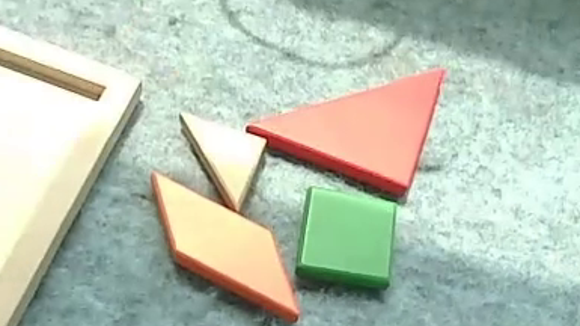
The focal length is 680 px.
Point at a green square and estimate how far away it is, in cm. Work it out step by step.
Pixel: (347, 239)
Endpoints: (301, 232), (391, 246)
Size in the image = sqrt((391 - 301)^2 + (246 - 232)^2) = 91 px
Real size ≈ 3.5 cm
Distance = focal length * real size / size in the image = 680 * 3.5 / 91 = 26.2 cm
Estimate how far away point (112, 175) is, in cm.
25.0
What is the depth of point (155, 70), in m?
0.275
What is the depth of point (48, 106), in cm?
25.1
